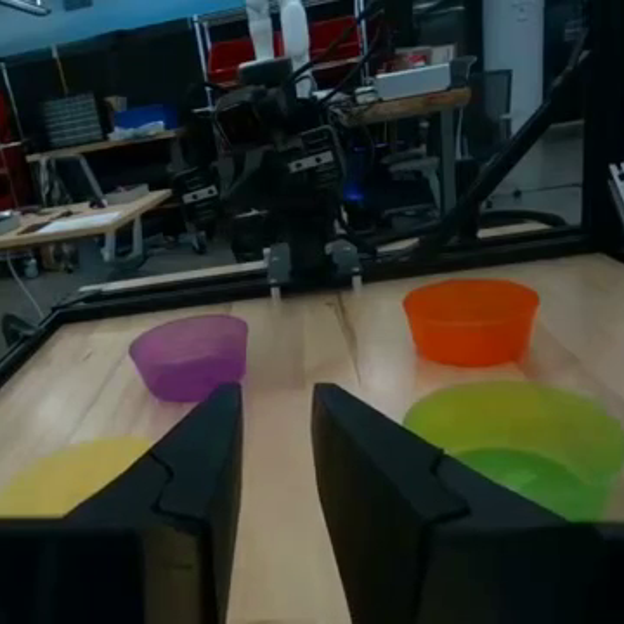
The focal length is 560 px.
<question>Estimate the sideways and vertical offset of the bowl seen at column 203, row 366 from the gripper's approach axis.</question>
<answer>Left by 0.042 meters, down by 0.164 meters</answer>
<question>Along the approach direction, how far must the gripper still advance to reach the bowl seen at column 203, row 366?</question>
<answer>0.376 meters</answer>
